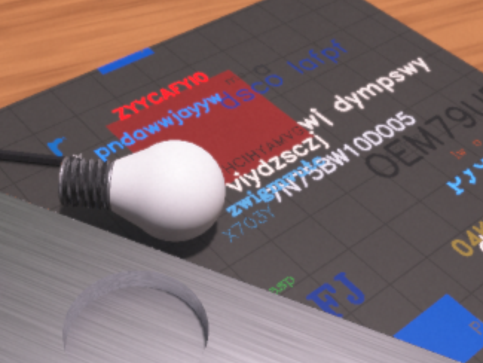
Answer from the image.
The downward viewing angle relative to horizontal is 45 deg.
